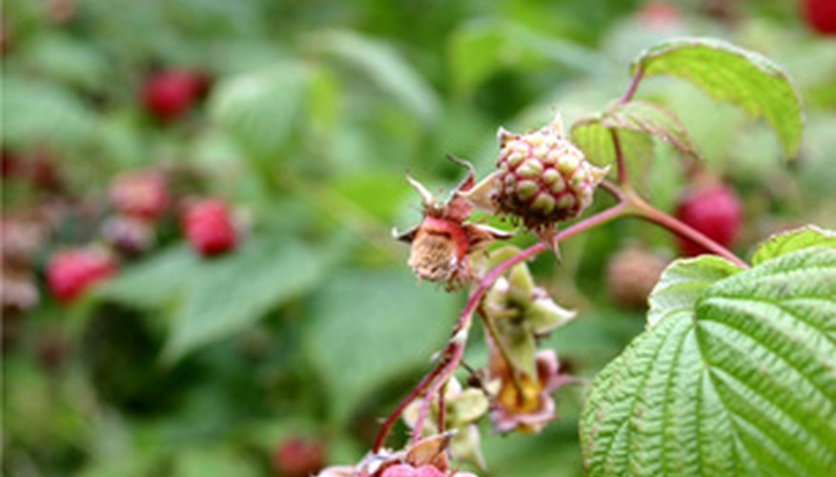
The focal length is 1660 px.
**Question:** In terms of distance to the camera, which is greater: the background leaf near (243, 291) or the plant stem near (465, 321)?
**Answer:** the background leaf

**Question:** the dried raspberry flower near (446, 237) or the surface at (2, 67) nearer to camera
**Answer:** the dried raspberry flower near (446, 237)

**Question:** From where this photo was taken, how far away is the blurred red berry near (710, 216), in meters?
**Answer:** about 0.367 meters

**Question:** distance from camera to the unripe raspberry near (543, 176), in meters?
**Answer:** about 0.206 meters

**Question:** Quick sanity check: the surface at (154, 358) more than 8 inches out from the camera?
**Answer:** yes

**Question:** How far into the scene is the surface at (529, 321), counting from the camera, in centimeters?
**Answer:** about 23.4 centimeters

